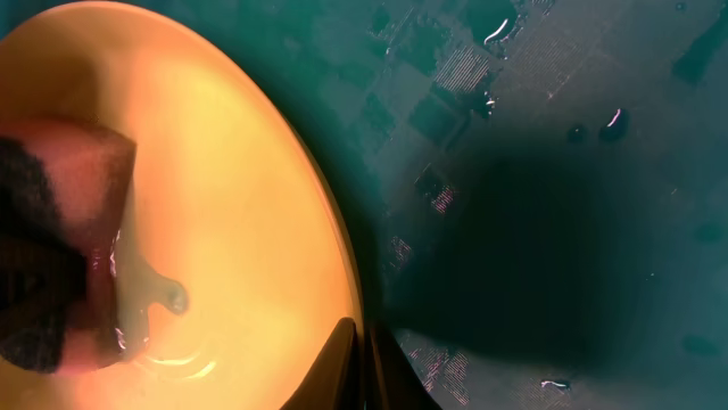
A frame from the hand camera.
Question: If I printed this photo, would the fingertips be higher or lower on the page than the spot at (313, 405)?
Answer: The fingertips are higher in the photo.

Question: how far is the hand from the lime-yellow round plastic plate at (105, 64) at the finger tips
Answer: About 12.6 centimetres straight-line.

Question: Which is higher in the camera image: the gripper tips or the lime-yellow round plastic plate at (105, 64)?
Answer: In the camera image, the lime-yellow round plastic plate at (105, 64) appears higher than the gripper tips.

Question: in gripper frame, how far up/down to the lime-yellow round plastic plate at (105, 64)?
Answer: Go 6.2 centimetres up.

